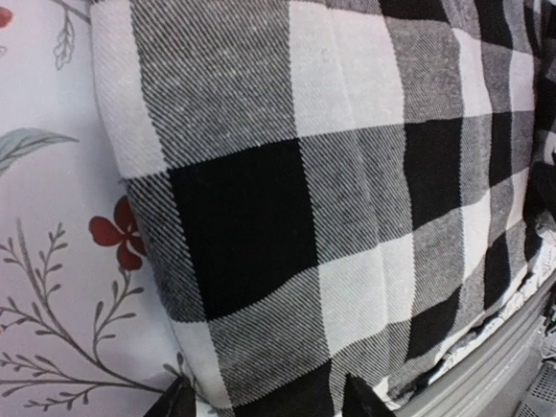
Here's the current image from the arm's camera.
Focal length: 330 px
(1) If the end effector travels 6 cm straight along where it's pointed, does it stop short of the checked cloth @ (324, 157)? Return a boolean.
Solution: False
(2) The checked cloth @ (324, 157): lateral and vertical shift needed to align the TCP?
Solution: Adjust 1.6 cm to the right and 6.6 cm up.
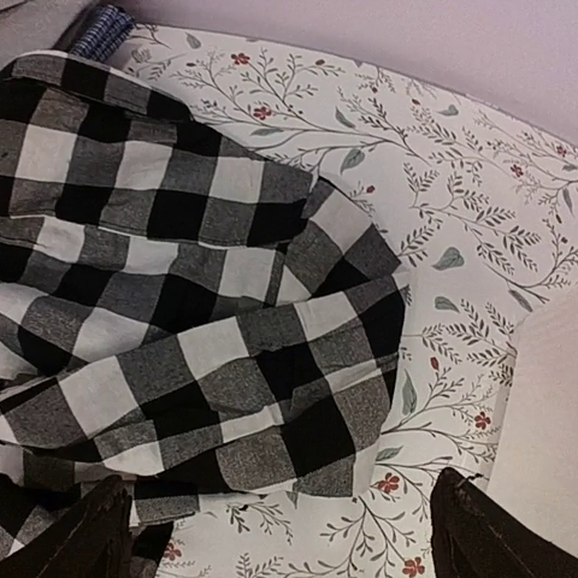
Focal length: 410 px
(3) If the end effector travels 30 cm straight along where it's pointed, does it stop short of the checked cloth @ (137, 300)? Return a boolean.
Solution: False
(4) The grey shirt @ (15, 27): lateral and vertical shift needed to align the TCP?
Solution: Adjust 21.7 cm to the left and 17.8 cm up.
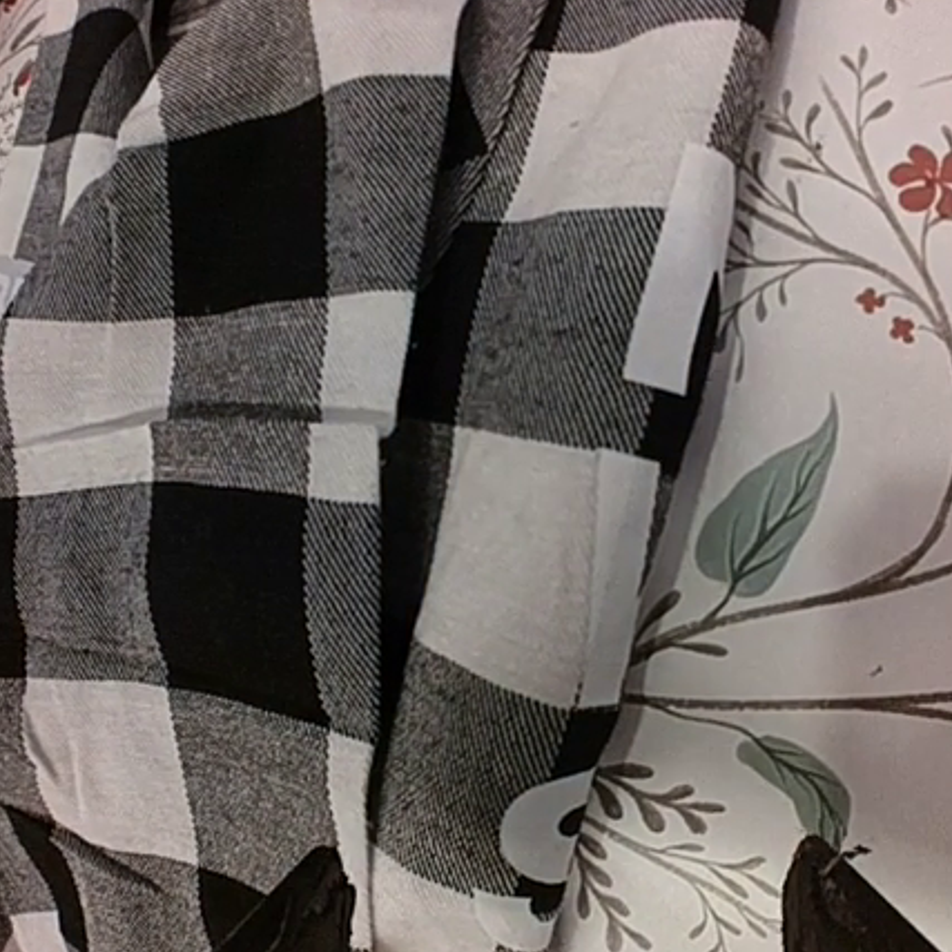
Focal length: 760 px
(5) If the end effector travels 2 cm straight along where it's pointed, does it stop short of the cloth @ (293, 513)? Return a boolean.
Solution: True
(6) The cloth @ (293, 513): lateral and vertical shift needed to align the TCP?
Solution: Adjust 4.4 cm to the left and 3.3 cm up.
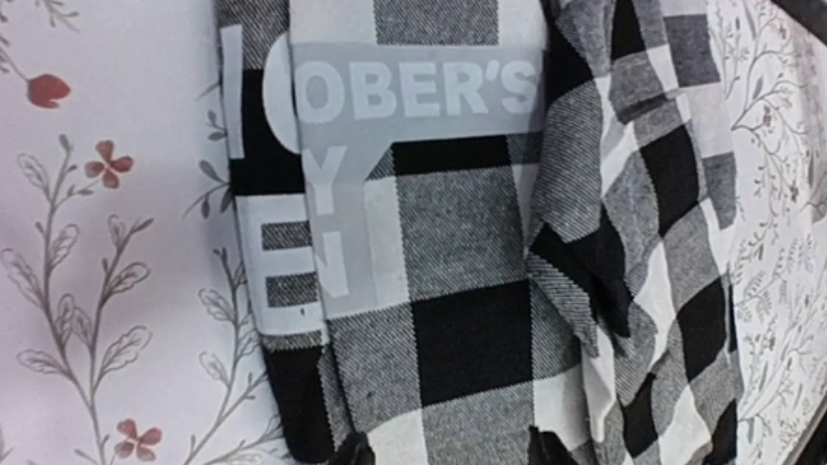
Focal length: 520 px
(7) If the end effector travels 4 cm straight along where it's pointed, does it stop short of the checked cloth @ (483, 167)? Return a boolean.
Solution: True
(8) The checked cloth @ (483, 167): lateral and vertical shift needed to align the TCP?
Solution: Adjust 0.9 cm to the right and 2.8 cm up.
